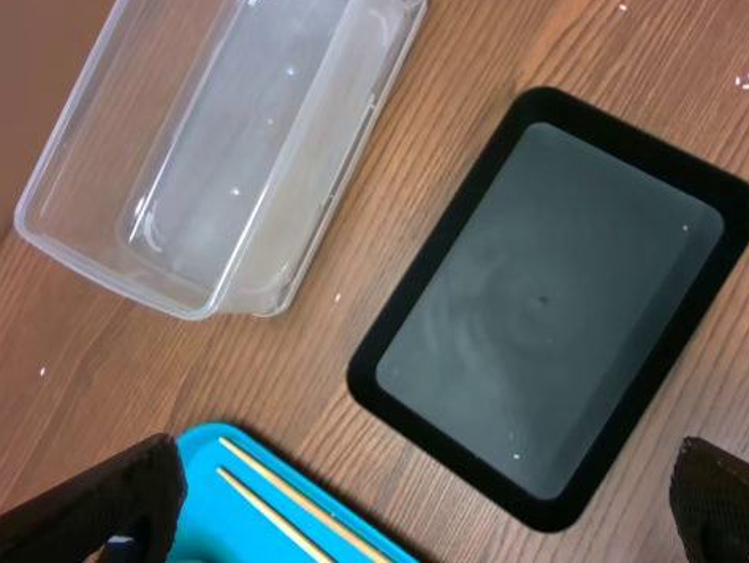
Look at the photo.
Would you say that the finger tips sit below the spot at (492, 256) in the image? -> Yes.
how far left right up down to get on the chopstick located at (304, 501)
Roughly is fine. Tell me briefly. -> Shift it 0.09 meters to the left and 0.25 meters down.
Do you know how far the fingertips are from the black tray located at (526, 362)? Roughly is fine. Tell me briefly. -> Around 0.30 meters to the black tray located at (526, 362).
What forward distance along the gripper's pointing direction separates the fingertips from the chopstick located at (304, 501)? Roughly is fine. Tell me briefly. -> About 0.22 meters.
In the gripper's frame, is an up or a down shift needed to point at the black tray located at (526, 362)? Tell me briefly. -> Move the gripper down.
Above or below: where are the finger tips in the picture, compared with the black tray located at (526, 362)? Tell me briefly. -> In the picture, the finger tips are below the black tray located at (526, 362).
